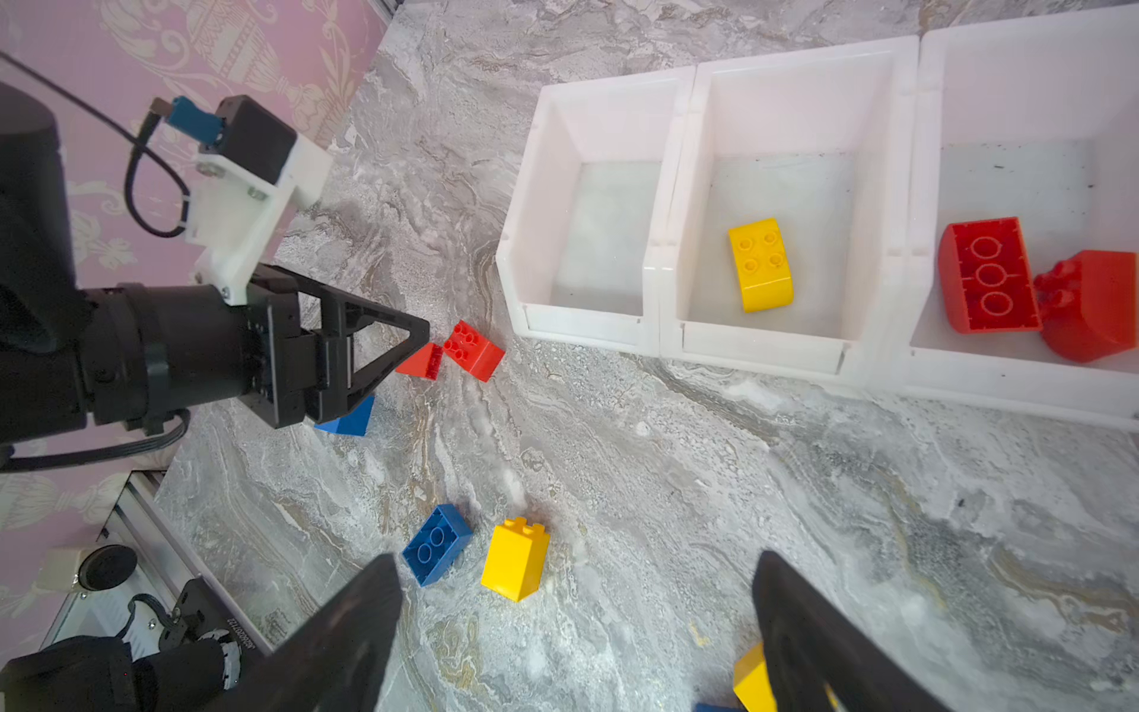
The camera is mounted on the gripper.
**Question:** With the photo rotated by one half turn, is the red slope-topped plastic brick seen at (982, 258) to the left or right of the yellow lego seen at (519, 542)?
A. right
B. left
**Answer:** B. left

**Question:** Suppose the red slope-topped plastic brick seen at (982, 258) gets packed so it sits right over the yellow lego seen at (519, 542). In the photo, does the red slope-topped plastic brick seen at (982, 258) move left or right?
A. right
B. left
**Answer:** B. left

